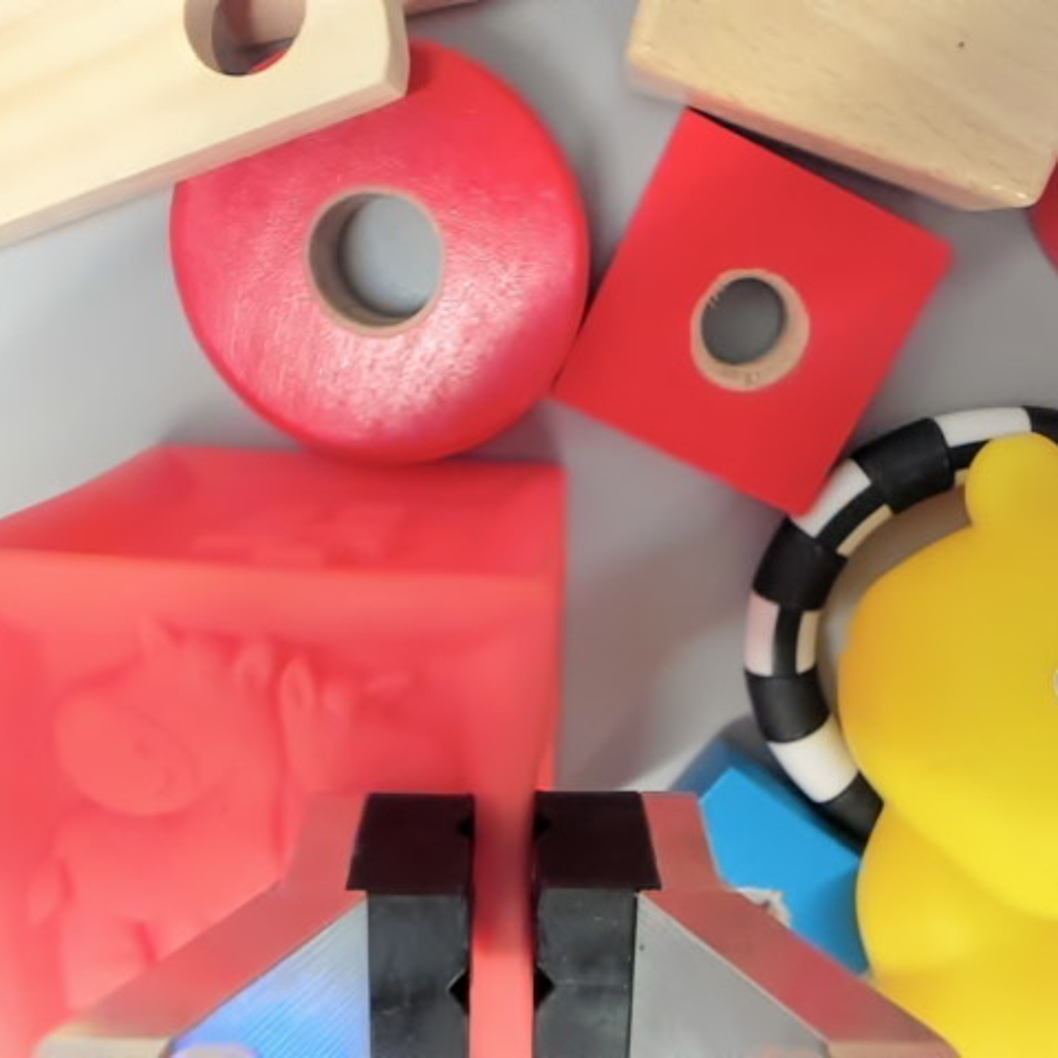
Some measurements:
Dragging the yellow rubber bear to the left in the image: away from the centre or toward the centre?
Toward the centre
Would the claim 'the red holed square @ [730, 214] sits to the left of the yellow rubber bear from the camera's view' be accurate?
Yes
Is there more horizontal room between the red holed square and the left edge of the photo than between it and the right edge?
Yes
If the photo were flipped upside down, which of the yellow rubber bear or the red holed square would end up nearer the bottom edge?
The red holed square
